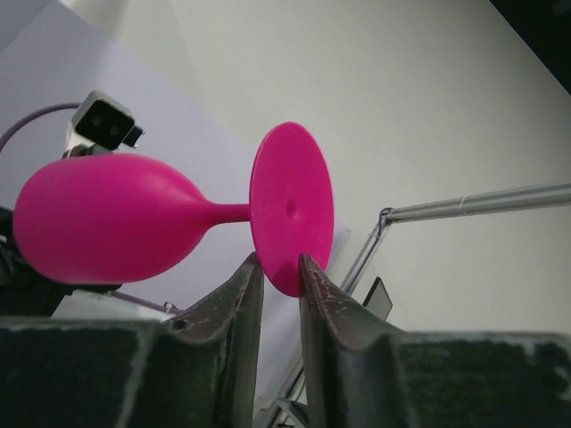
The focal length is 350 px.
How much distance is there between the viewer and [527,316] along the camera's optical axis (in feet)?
4.35

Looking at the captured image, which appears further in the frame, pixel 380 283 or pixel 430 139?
pixel 430 139

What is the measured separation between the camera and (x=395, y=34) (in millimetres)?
1249

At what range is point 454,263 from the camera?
1.22 metres

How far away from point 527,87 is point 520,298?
2.889 feet

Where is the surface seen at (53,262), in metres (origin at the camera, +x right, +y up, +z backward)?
(-0.138, -0.028, -0.206)

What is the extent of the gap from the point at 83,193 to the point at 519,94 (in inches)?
68.29

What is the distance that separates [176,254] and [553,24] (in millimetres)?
1950

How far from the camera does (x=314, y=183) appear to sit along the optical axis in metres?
0.17

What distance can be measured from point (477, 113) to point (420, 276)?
695 millimetres

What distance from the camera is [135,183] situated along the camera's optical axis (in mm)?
182

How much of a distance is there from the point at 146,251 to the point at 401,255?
106.3 centimetres

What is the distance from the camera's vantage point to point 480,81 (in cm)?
136.9

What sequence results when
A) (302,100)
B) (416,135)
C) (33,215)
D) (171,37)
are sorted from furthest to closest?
(416,135)
(302,100)
(171,37)
(33,215)

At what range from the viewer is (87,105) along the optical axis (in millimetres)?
315

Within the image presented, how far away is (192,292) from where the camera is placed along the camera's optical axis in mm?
884

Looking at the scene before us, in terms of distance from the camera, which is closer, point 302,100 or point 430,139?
point 302,100

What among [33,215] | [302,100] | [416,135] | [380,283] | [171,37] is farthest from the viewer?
[416,135]

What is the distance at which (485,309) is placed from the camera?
125.1 centimetres

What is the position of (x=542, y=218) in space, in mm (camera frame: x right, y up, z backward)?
(1053, -7, -1410)

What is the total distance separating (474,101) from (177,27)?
110.9 centimetres

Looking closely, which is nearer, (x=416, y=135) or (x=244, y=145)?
(x=244, y=145)

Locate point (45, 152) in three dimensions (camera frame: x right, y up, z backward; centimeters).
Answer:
(-55.6, 15.0, -80.4)
